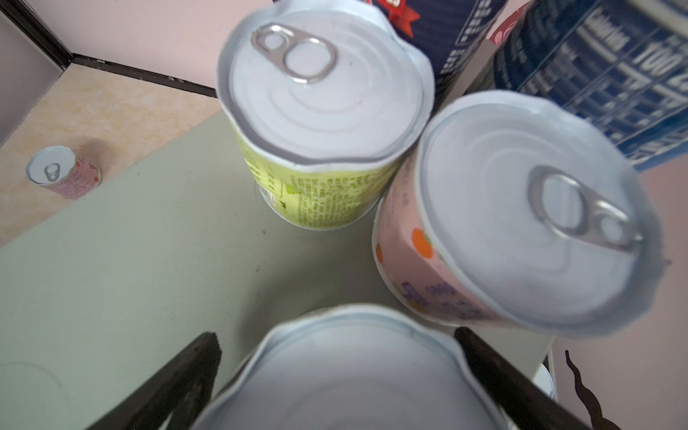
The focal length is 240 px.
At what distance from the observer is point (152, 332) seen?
0.105 m

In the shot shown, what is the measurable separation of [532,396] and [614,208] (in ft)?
0.194

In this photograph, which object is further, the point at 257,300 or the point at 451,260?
the point at 257,300

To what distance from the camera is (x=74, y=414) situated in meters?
0.094

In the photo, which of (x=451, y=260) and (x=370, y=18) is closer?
(x=451, y=260)

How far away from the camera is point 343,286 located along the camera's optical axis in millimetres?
119

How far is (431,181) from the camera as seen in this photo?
0.074 metres

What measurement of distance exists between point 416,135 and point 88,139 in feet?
2.324

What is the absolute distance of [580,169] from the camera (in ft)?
0.258

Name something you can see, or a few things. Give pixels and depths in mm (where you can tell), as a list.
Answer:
- green can (323, 111): 80 mm
- silver-lidded can (353, 380)

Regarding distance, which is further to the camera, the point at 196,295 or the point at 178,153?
the point at 178,153

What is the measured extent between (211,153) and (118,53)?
69.9cm

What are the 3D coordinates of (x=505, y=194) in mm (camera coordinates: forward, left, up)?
(74, -53, 3)

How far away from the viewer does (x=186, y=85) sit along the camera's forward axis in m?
0.593

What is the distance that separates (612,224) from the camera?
0.239ft

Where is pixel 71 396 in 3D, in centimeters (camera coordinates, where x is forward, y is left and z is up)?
(9.6, 10.4, -7.2)

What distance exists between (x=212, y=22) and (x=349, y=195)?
559mm

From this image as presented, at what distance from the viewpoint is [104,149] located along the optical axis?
0.507m
